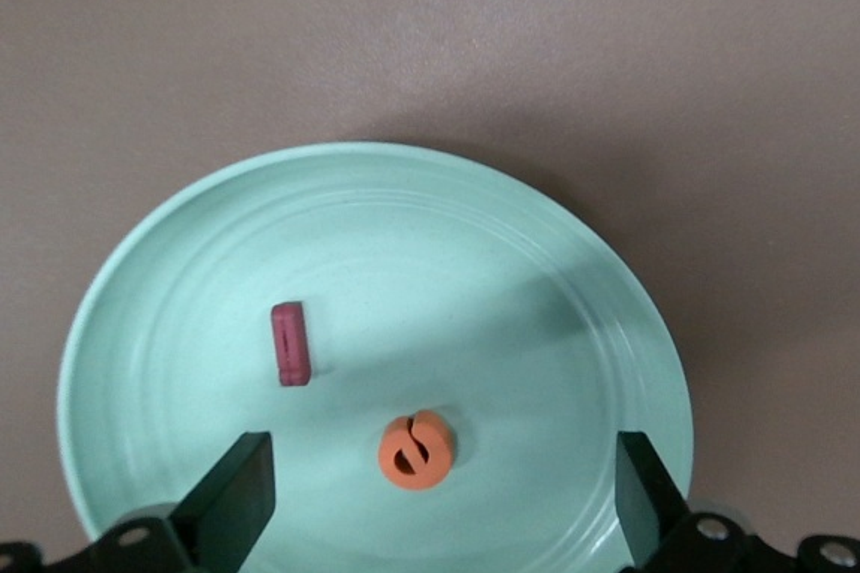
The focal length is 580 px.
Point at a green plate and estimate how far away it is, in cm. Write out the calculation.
Position in the image: (459, 296)
Endpoints: (63, 360), (678, 360)
Apparent span = 678 - 63 = 615 px
Actual span: about 18.4 cm
Distance from the camera = focal length * actual span / apparent span = 580 * 18.4 / 615 = 17.4 cm
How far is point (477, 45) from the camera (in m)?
0.179
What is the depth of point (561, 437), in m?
0.198
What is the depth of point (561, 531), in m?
0.203
